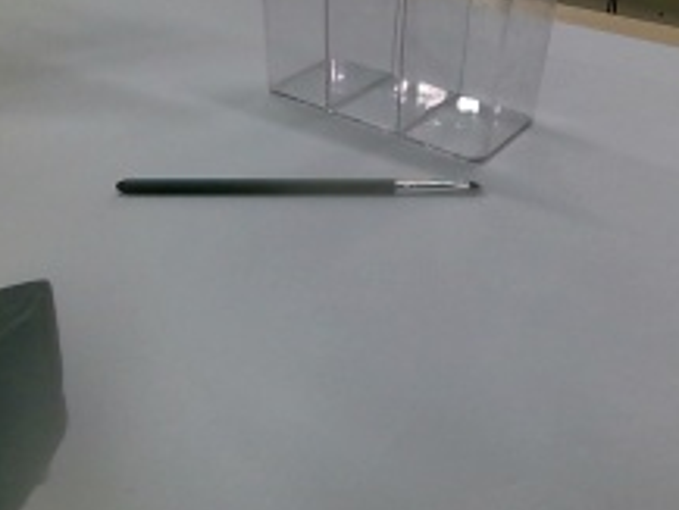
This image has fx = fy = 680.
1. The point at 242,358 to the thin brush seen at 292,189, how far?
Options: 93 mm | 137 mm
93 mm
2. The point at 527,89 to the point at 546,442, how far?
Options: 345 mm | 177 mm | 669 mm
177 mm
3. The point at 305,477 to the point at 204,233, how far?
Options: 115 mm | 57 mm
115 mm
